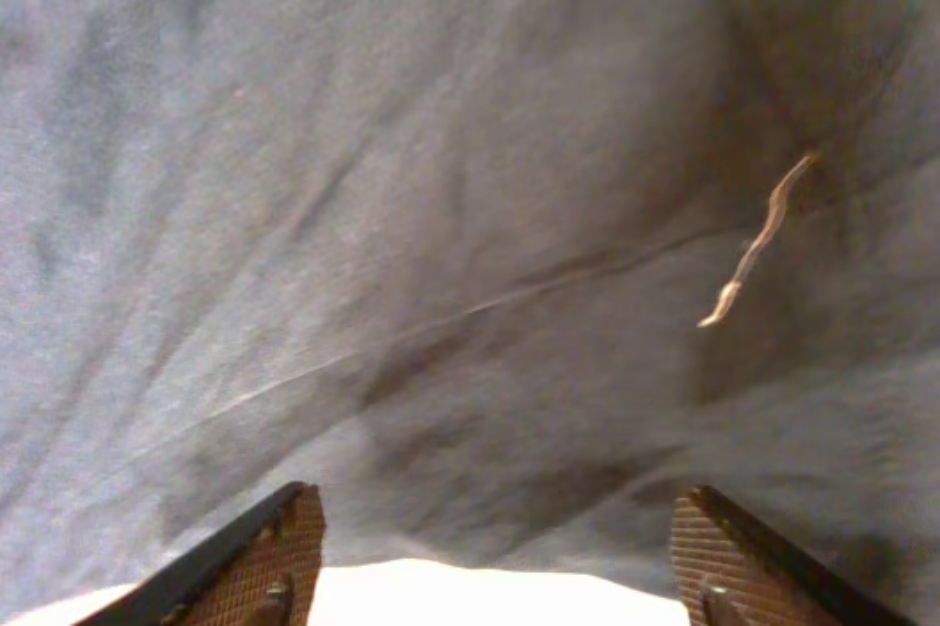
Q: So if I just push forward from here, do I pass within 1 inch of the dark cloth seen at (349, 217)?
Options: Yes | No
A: No
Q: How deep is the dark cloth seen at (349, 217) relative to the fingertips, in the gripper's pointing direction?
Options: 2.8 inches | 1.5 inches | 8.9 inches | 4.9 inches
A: 1.5 inches
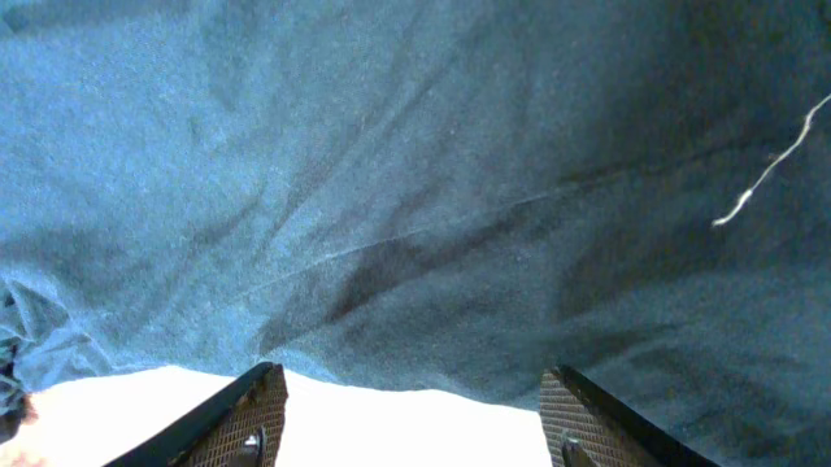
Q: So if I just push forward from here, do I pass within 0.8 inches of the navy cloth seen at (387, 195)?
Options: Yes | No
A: No
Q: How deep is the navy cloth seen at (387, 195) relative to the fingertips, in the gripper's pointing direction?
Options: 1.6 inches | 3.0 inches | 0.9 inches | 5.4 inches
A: 1.6 inches
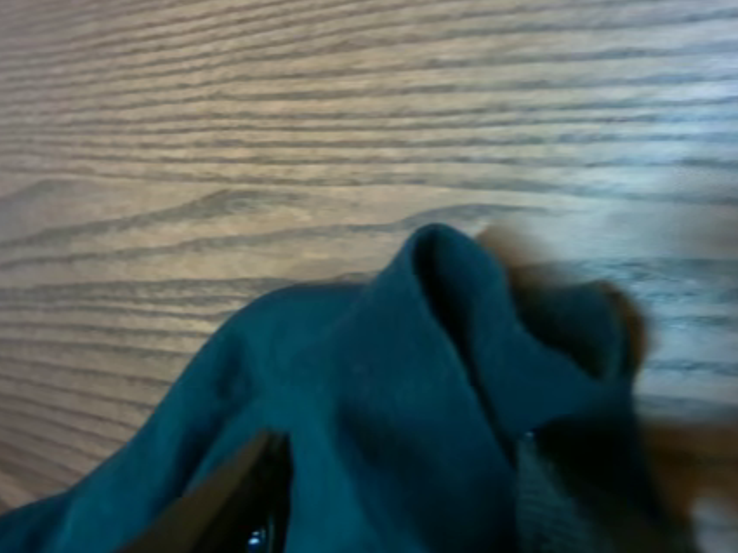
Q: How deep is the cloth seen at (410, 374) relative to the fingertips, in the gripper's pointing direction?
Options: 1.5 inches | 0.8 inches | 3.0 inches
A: 0.8 inches
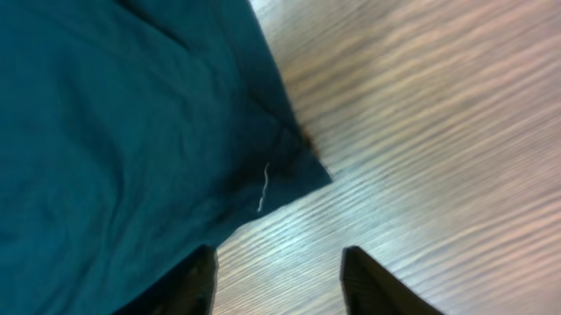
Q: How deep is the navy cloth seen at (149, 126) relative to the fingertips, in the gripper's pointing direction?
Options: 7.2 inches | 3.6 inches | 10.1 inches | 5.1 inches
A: 3.6 inches
